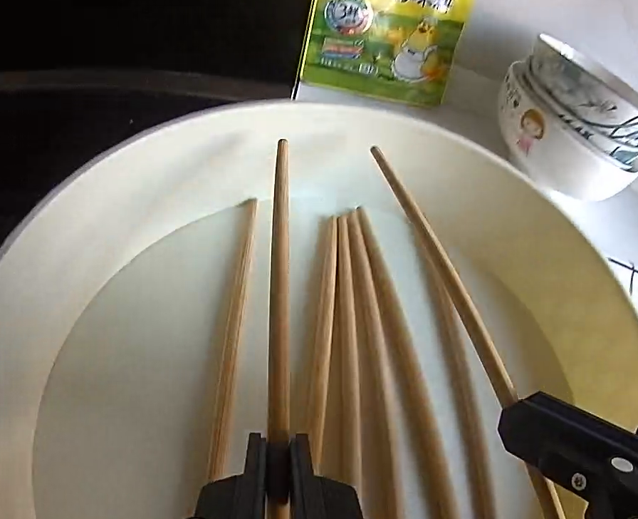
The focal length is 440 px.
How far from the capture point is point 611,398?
0.582ft

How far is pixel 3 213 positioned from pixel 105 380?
0.333 ft

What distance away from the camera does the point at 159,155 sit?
16.7 centimetres

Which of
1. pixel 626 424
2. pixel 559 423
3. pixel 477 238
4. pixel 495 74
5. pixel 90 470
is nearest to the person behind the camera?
pixel 559 423

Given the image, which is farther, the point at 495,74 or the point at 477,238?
the point at 495,74

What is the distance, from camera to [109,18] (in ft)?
0.866

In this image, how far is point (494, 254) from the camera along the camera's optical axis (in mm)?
226

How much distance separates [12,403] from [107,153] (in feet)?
0.326

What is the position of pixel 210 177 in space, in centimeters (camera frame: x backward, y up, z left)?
(-19.4, 3.9, 4.9)

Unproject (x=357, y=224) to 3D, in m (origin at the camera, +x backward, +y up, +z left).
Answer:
(-0.222, 0.018, -0.019)

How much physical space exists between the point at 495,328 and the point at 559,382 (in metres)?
0.048

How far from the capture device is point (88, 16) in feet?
0.851

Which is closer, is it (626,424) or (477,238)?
(626,424)

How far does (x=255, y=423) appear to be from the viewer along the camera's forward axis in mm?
158

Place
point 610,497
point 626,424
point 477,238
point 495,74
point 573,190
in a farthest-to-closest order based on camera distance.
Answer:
point 495,74 > point 573,190 > point 477,238 > point 626,424 > point 610,497

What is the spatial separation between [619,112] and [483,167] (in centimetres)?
13.7

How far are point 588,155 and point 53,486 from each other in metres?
0.360

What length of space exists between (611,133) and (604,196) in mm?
69

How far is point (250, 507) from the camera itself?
8.0 cm

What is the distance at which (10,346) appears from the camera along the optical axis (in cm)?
12.1

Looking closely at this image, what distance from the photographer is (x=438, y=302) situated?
211 millimetres

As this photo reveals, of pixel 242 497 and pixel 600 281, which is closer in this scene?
pixel 242 497

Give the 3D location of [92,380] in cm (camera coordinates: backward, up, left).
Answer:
(-15.2, -4.6, 9.0)
